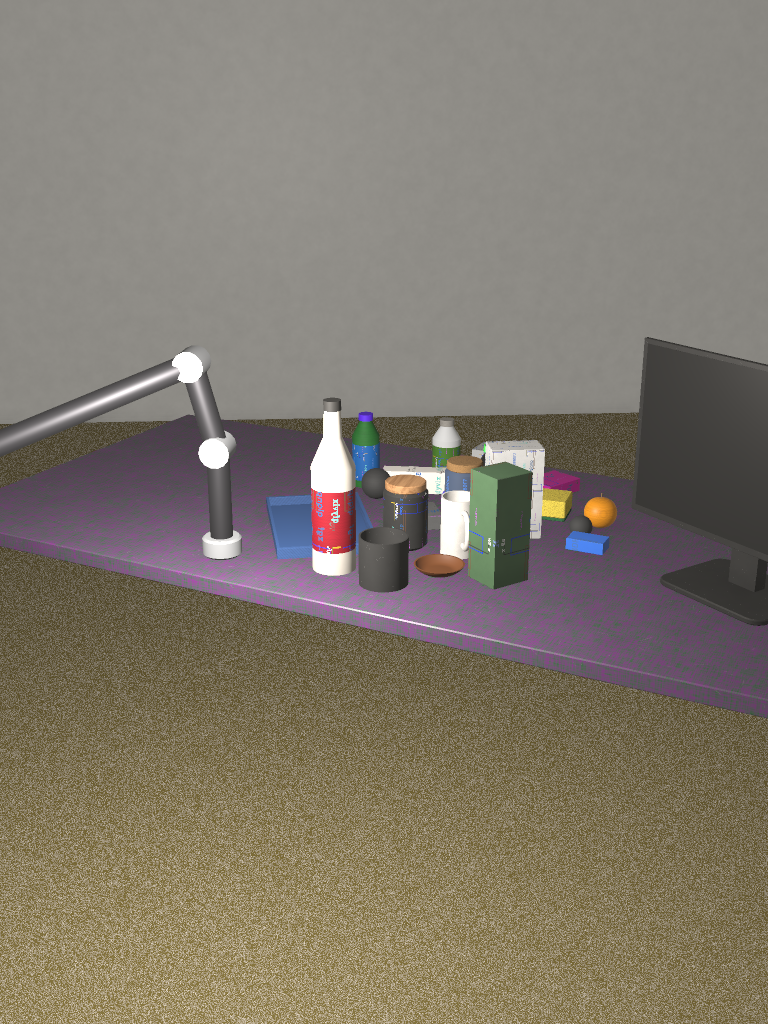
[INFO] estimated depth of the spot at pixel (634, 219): 5.45 m
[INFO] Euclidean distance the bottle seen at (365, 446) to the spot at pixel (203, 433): 0.49 m
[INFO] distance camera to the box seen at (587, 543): 2.11 m
